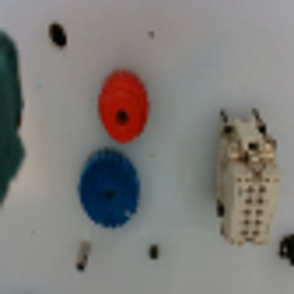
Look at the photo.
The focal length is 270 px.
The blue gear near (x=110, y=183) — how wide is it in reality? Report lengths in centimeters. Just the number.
7.1
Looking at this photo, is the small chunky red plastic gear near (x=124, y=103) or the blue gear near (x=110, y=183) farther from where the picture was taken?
blue gear
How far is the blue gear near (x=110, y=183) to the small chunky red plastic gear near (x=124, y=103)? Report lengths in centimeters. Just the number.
10.4
